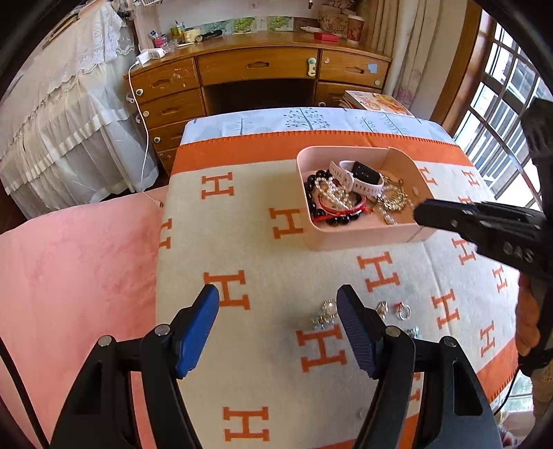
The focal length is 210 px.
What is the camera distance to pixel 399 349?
6.1cm

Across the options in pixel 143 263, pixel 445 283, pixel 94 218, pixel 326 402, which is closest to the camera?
pixel 326 402

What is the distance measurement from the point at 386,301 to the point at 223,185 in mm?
254

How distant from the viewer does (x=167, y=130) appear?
2.841 ft

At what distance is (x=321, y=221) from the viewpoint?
0.249 m

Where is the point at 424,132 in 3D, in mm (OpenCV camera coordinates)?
(365, -250, 378)

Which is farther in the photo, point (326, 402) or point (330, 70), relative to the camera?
point (330, 70)

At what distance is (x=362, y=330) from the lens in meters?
0.077

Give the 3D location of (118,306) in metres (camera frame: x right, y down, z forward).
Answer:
(-0.312, 0.143, 0.321)

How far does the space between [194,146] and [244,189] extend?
0.469 feet

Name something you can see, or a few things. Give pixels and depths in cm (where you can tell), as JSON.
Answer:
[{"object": "wooden desk", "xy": [259, 69], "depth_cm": 67.6}, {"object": "tray", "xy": [408, 166], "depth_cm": 25.6}, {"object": "small silver charm", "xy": [325, 314], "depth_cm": 20.2}, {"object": "ring", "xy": [403, 311]}, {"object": "smartwatch", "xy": [359, 176]}]

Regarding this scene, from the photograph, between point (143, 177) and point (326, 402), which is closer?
point (326, 402)

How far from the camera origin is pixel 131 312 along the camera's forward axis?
1.041ft

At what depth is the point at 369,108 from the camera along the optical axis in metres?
0.584

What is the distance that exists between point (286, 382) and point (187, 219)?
8.75 inches

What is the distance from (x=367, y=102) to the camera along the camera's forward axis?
0.613 metres

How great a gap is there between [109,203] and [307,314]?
569 millimetres

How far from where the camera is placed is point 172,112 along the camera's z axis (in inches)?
30.98
